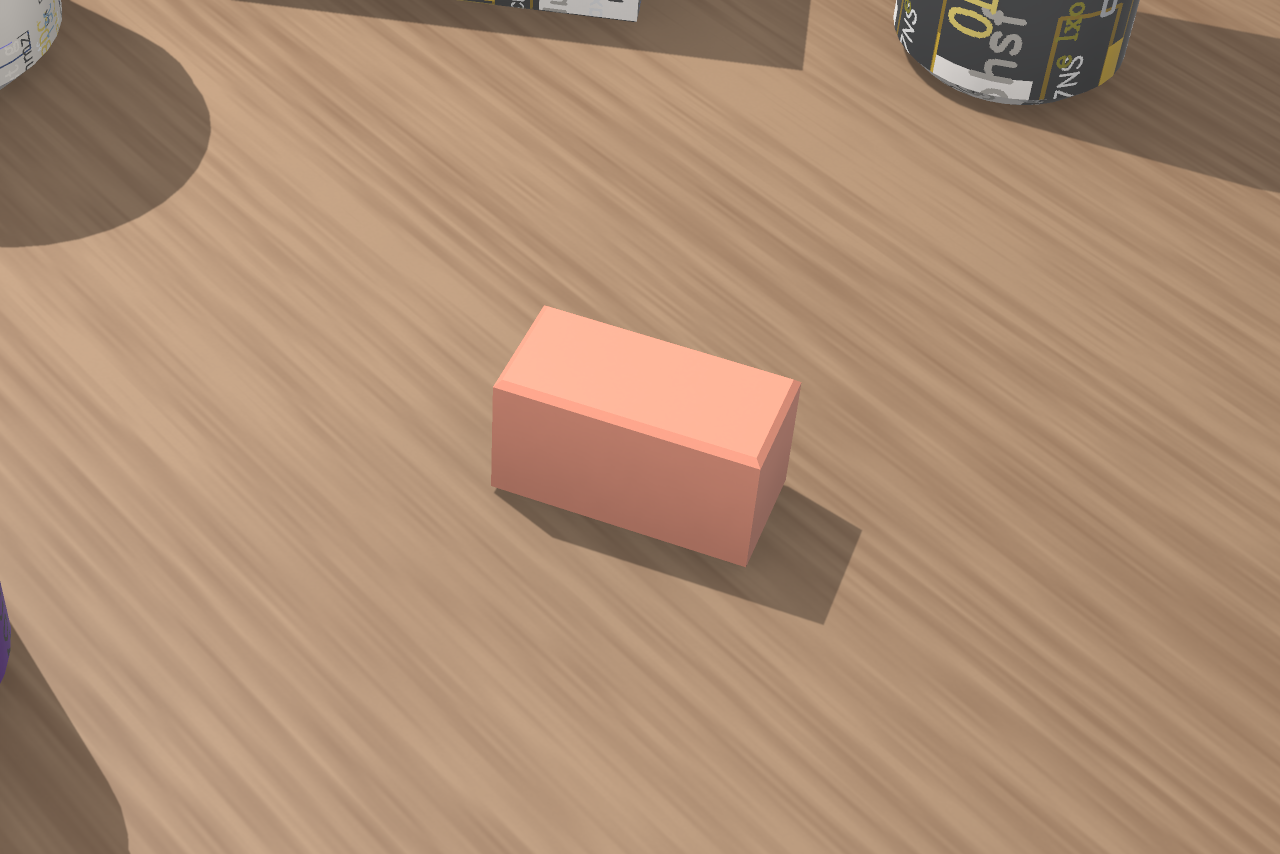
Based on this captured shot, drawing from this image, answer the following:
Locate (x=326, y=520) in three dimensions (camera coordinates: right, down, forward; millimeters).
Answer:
(-64, 19, 428)

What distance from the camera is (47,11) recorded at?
522mm

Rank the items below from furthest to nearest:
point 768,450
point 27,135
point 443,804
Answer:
1. point 27,135
2. point 768,450
3. point 443,804

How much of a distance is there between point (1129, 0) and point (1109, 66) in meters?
0.019

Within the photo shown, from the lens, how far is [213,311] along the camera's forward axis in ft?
1.544

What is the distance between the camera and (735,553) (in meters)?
0.423

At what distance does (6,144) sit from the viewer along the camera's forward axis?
508 mm

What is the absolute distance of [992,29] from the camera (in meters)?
0.525

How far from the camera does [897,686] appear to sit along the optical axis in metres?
0.407

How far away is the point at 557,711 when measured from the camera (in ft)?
1.304

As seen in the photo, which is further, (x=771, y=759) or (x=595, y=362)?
(x=595, y=362)

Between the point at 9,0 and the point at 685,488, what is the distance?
0.708 feet

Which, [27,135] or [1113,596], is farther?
[27,135]

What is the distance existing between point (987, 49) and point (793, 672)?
196 millimetres

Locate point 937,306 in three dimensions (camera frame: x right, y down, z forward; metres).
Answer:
(0.069, -0.028, 0.487)

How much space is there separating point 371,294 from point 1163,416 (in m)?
0.180

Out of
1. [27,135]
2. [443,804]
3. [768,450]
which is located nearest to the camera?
[443,804]

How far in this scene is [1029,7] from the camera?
51.8cm

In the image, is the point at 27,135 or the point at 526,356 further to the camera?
the point at 27,135

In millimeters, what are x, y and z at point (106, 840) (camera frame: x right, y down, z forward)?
(-94, 73, 371)

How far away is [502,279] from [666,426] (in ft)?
0.296

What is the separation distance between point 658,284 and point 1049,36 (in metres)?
0.123

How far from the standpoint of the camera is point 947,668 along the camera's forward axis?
41.1cm
